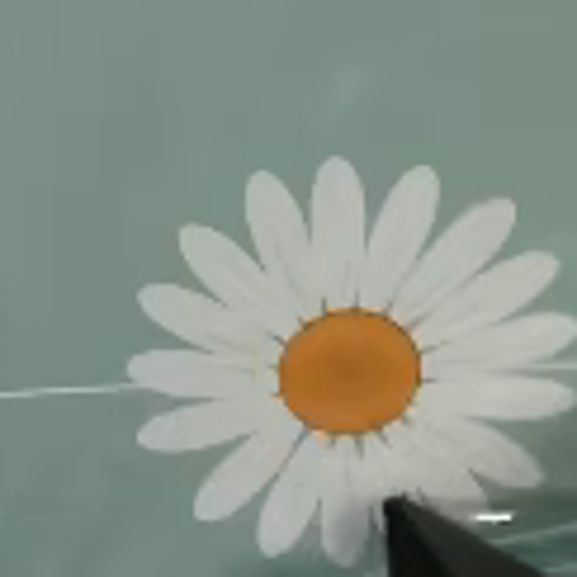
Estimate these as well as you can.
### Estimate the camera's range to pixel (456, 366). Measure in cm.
30.0 cm

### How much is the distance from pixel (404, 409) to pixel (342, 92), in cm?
8.9 cm

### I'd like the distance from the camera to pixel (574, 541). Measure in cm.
31.2 cm

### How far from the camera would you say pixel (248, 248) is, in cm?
28.7 cm

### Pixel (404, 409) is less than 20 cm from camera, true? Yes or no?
No

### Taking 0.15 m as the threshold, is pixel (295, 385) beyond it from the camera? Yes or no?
Yes

